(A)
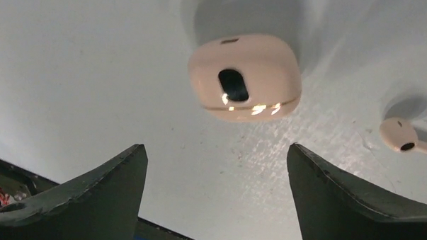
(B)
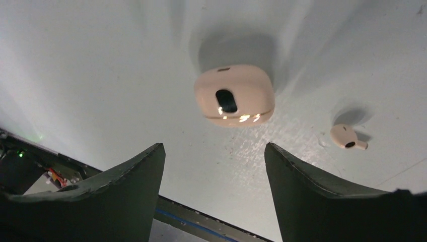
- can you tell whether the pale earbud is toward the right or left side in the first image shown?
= right
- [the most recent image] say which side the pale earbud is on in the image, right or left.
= right
